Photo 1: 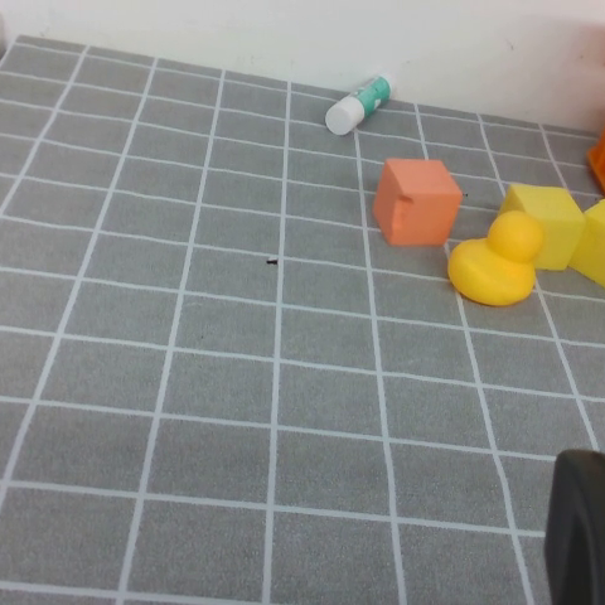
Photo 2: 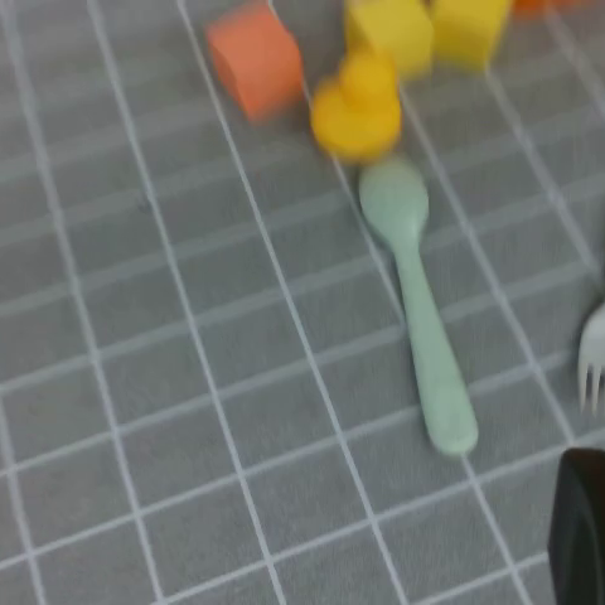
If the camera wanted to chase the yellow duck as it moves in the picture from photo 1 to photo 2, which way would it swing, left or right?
left
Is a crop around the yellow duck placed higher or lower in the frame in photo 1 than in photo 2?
lower
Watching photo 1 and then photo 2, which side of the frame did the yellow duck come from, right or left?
right
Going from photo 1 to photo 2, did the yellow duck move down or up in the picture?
up
